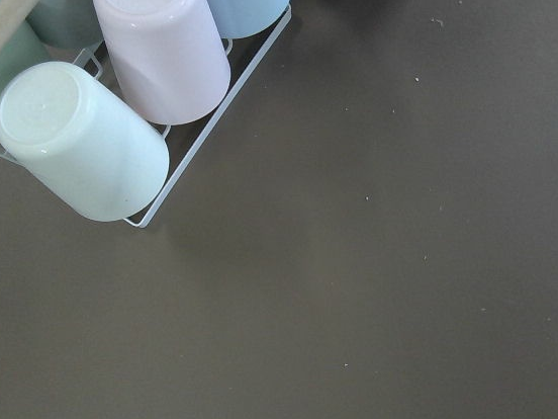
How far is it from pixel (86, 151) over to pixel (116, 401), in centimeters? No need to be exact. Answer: roughly 22 centimeters
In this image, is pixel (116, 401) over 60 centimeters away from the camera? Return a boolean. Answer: false
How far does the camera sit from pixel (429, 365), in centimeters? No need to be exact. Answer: roughly 37 centimeters
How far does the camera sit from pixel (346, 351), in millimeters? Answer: roughly 375 millimeters
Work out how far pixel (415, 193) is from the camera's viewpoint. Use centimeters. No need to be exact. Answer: roughly 39 centimeters
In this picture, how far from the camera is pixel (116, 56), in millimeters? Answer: roughly 272 millimeters
